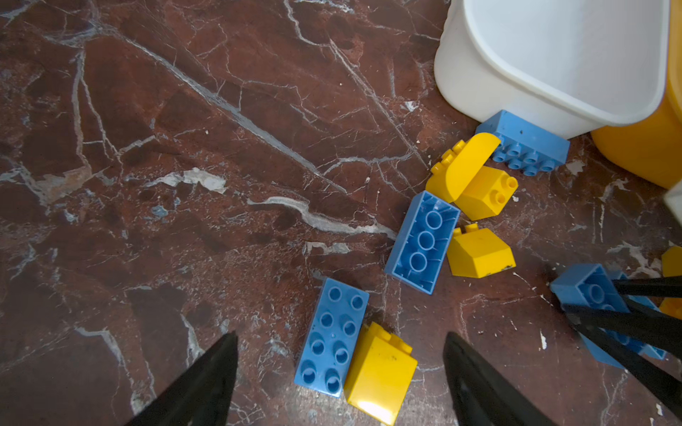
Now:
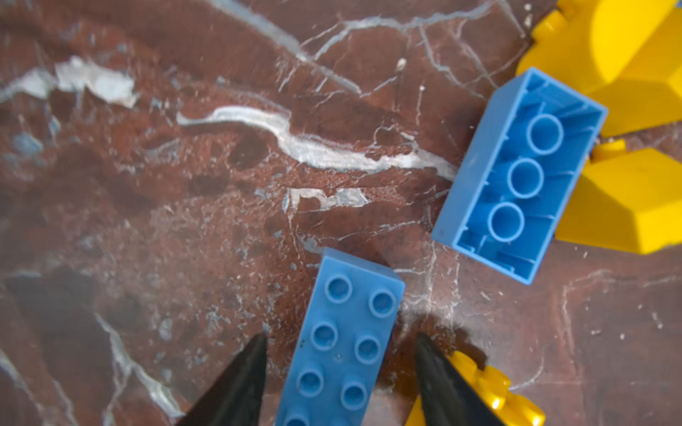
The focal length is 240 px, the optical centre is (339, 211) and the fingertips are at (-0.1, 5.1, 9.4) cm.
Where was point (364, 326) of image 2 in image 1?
[348, 315]
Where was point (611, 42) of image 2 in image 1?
[455, 181]
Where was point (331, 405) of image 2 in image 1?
[329, 362]
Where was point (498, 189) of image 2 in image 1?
[414, 245]
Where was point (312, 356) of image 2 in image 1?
[319, 332]
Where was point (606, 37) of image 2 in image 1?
[452, 179]
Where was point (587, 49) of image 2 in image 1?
[445, 184]
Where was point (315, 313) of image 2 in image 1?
[322, 308]
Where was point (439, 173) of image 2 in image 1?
[388, 236]
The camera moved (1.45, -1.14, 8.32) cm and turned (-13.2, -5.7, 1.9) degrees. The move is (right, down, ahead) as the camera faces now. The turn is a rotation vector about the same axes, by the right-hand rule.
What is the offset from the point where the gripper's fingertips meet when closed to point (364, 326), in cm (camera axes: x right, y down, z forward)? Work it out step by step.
Match in image 1: (348, 315)
Lens distortion: small
Corrected for the turn = (348, 315) rotated by (13.2, 5.7, -1.9) degrees = (373, 254)
Shift in y = 254 - 326 = -72 px
Pixels from centre = 254 - 211 = 43 px
Depth = (focal length * move down - pixels from centre * move ahead) / shift = (240 * (-1.14) - 43 * 8.32) / (-72) = (-273.6 - 357.76) / (-72) = -631.36 / (-72) = 8.8 cm
Right of the camera: about 0.9 cm
Down from the camera: about 3.9 cm
From the fingertips = (right, down, depth) - fingertips = (0.9, 3.9, 8.8) - (-0.1, 5.1, 9.4) = (1.0, -1.2, -0.6) cm
Between the fingers? maybe
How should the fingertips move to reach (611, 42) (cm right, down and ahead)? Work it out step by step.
Match in image 1: (455, 181)
Lens distortion: small
Corrected for the turn = (455, 181) rotated by (13.2, 5.7, -1.9) degrees = (492, 114)
Shift in x = 492 - 611 = -119 px
Pixels from centre = 492 - 339 = 153 px
Depth = (focal length * move right - pixels from centre * move ahead) / shift = (240 * 1.45 - 153 * 8.32) / (-119) = (348 - 1272.96) / (-119) = -924.96 / (-119) = 7.8 cm
Right of the camera: about 8.9 cm
Down from the camera: about -5.1 cm
From the fingertips = (right, down, depth) - fingertips = (8.9, -5.1, 7.8) - (-0.1, 5.1, 9.4) = (9.0, -10.2, -1.6) cm
Between the fingers? no
